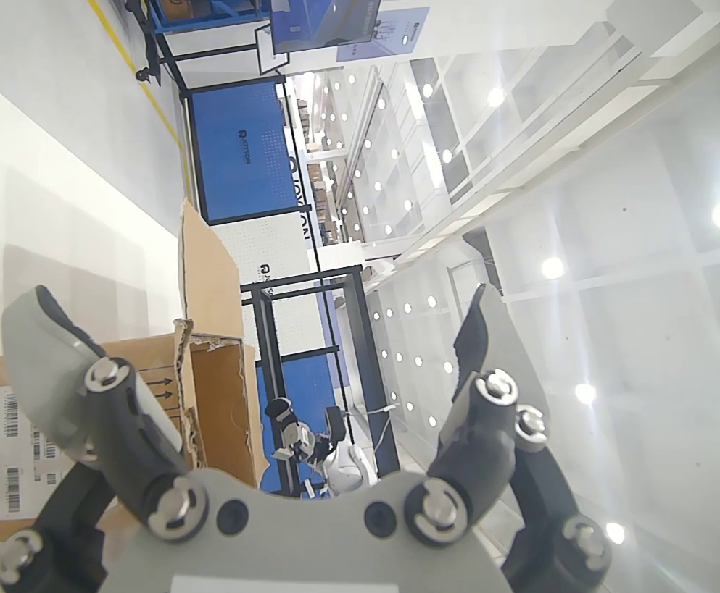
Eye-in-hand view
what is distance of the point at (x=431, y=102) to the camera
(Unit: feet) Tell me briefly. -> Approximately 17.4 ft.
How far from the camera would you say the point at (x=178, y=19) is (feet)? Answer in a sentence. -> It's roughly 8.3 ft from the lens.
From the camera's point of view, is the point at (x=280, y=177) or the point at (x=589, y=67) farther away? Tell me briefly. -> Farther: the point at (x=589, y=67)
